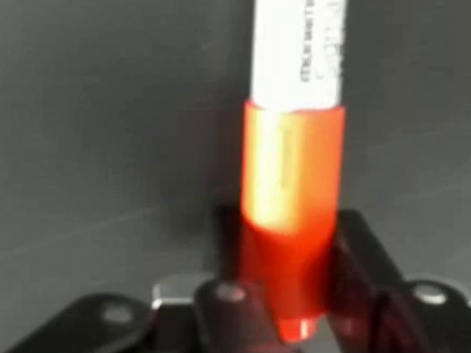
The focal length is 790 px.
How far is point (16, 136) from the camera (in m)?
0.162
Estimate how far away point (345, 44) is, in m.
0.160
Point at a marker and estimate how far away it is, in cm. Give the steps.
Position in the image: (294, 114)
Edges: (253, 57), (340, 62)
Span in pixels = √((340 − 253)² + (62 − 57)²) = 87 px
Physical span ≈ 1.6 cm
Depth = focal length × physical span ÷ span in pixels = 790 × 1.6 ÷ 87 = 14.5 cm
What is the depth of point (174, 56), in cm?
16.2
